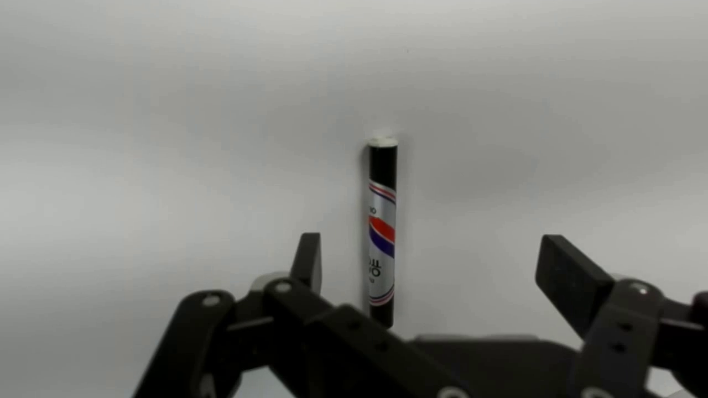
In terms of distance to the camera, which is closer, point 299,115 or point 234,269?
point 299,115

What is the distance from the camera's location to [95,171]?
0.768 feet

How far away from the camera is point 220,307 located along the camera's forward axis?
0.345ft

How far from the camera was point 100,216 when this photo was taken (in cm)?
24.3

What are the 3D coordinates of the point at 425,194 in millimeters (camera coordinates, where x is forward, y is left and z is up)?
(235, -40, 4)

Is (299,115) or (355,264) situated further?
(355,264)

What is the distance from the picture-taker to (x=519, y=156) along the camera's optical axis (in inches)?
8.96

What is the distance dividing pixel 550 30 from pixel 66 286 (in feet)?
1.051

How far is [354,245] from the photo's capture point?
0.806 ft

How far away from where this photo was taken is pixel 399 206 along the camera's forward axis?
0.781 ft

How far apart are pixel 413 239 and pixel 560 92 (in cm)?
11.3

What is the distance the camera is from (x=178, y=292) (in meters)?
0.258

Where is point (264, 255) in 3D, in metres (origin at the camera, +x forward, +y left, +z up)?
(0.249, 0.057, -0.033)

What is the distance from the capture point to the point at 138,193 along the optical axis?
0.238 meters

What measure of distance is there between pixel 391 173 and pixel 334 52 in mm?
71

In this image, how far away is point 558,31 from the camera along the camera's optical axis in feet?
0.680

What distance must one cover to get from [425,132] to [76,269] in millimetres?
230

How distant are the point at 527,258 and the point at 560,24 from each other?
131 mm

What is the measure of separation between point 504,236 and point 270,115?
0.153 metres

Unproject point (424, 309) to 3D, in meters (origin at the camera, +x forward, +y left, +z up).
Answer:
(0.259, -0.043, -0.069)
